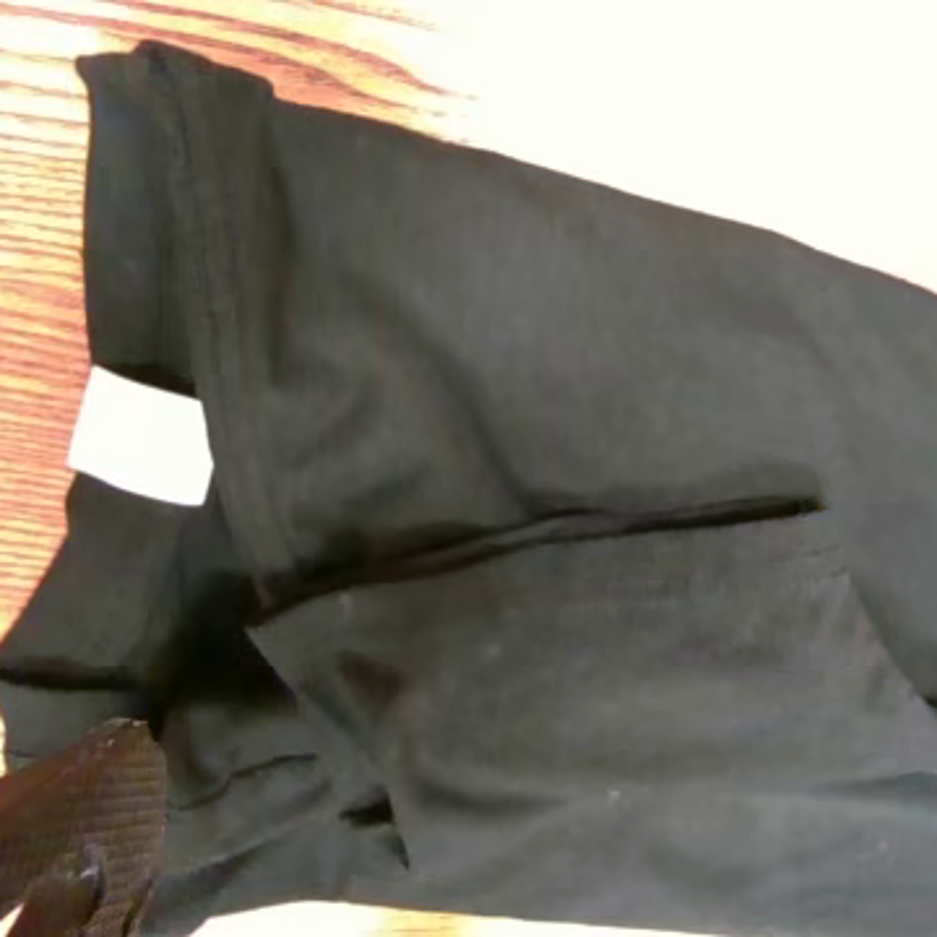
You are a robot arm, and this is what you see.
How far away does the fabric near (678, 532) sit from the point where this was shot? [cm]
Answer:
24 cm.
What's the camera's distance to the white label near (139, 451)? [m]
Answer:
0.21 m.
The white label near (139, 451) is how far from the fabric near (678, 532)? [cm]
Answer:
14 cm.
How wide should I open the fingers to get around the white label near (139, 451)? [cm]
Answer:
3 cm.
